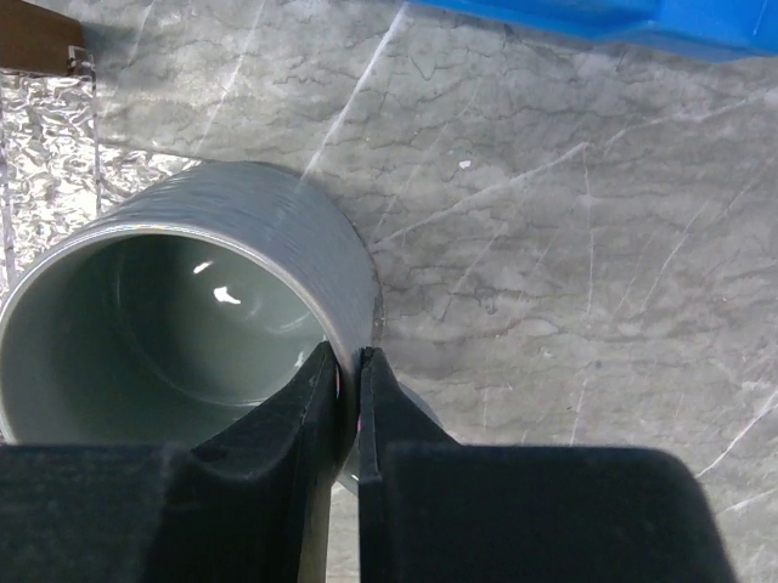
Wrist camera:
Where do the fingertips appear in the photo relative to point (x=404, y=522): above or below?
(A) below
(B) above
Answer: B
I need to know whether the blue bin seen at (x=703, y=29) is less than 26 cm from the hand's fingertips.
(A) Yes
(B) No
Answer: A
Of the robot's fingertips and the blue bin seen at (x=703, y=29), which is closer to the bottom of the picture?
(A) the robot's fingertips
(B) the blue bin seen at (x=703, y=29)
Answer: A
